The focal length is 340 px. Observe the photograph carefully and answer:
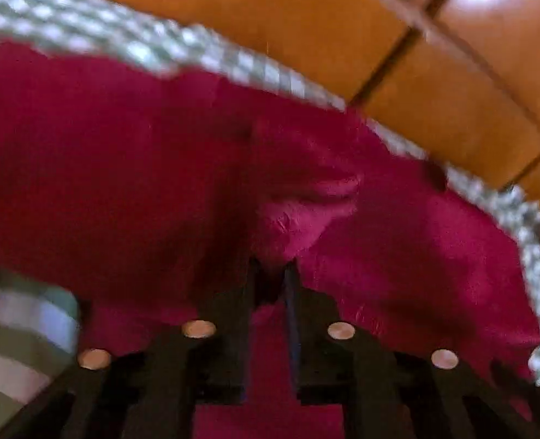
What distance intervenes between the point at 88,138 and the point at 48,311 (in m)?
0.09

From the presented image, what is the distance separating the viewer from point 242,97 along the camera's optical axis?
227 mm

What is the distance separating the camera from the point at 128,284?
0.13 m

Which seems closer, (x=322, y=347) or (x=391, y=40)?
(x=322, y=347)

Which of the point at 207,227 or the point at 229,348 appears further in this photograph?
the point at 207,227

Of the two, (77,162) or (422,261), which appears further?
(422,261)

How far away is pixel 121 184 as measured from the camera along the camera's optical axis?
0.476ft

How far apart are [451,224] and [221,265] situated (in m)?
0.22

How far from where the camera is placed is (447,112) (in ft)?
1.34

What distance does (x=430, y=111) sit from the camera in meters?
0.41

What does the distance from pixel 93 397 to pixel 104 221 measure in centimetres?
9.3

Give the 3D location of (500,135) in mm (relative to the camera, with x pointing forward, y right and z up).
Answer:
(432, 372, 124)

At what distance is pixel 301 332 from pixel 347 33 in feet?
1.16

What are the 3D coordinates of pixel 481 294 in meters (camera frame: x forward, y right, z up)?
(0.251, 0.188, -0.072)

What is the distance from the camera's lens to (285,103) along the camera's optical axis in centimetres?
24.7

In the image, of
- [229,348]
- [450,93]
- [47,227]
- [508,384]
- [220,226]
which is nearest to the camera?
[229,348]

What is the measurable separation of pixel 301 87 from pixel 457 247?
212 mm

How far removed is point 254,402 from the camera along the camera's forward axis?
0.432 ft

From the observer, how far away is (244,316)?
3.49 inches

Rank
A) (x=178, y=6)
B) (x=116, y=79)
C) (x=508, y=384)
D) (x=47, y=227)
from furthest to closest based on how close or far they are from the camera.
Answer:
(x=178, y=6) → (x=508, y=384) → (x=116, y=79) → (x=47, y=227)

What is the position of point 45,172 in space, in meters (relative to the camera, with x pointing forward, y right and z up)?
(0.131, -0.106, 0.019)

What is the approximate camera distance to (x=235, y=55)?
28.5 cm

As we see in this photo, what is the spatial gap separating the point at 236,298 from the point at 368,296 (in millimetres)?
122
